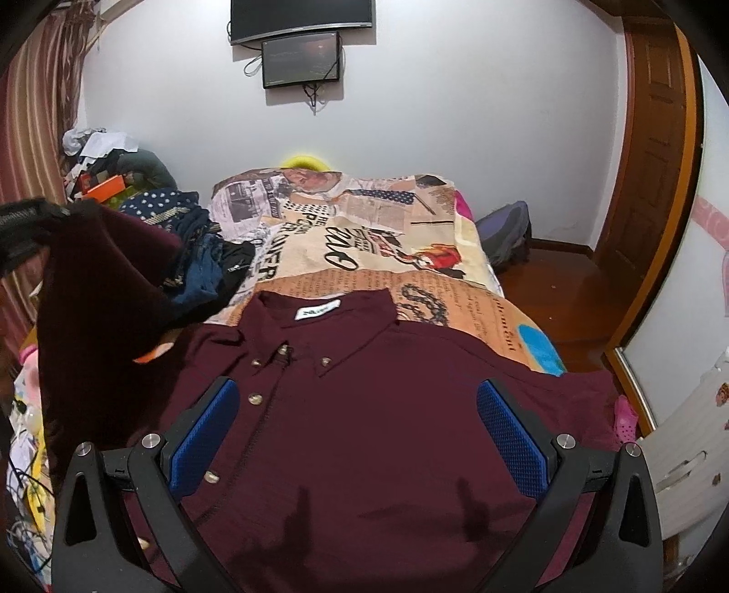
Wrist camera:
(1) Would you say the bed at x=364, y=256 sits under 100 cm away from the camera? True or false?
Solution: true
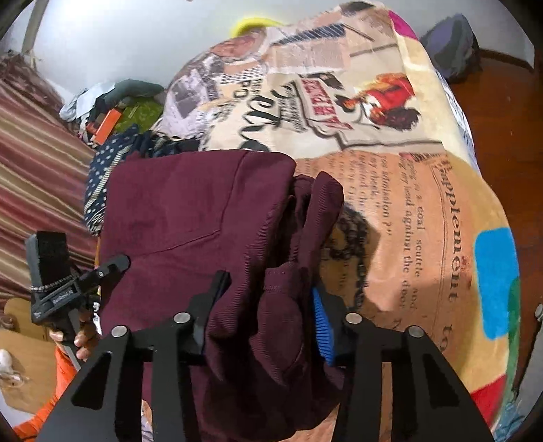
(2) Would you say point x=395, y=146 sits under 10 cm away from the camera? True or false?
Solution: false
